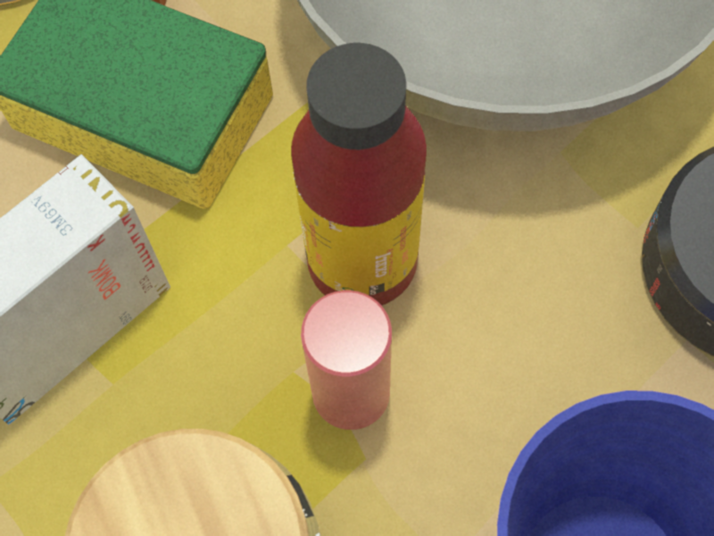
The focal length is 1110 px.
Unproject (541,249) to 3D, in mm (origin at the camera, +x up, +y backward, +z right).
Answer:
(7, -450, 75)

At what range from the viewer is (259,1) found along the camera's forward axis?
1.641 feet

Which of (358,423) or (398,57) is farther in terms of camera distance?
(398,57)

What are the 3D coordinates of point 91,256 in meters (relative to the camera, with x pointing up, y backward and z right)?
(0.004, -0.381, -0.091)

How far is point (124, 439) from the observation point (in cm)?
42.2

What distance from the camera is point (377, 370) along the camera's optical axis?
0.36 metres

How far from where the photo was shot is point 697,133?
0.47m

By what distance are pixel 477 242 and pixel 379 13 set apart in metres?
0.11

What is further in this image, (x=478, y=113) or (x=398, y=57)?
(x=398, y=57)

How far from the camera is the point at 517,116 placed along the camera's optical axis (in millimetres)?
401

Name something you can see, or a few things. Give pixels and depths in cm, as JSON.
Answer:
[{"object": "bottle", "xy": [360, 173], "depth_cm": 34.7}, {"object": "cylinder", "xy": [348, 358], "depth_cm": 36.0}]

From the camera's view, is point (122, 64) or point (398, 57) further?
point (398, 57)

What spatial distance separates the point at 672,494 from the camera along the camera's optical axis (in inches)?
15.02

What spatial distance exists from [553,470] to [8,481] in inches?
8.00

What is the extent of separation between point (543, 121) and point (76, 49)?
0.19m

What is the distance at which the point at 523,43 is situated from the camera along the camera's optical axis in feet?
1.59

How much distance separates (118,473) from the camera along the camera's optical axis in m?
0.32

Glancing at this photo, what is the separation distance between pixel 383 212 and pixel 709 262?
0.429ft
